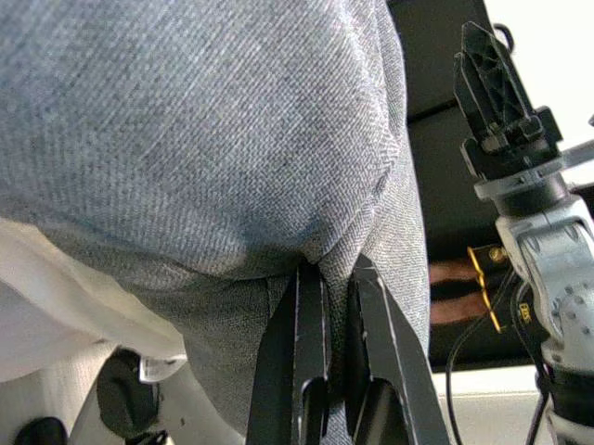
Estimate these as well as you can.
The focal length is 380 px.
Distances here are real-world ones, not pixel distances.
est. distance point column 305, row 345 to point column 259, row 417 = 15 mm.
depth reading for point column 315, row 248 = 83 mm.
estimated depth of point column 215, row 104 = 61 mm.
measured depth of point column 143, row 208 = 64 mm.
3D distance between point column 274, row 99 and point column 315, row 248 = 34 mm.
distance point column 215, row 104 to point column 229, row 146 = 7 mm.
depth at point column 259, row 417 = 62 mm.
